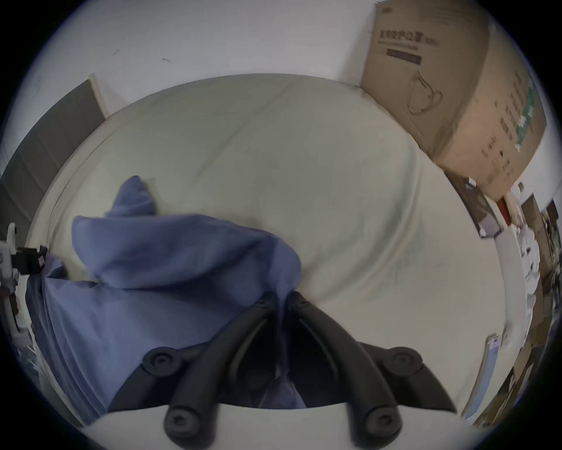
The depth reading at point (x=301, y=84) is 40.6 cm.
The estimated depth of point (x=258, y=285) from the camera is 11.3 cm.
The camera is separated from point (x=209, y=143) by 19.6 cm.
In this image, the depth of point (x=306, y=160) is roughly 18.1 cm.
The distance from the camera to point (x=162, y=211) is 13.7 cm.
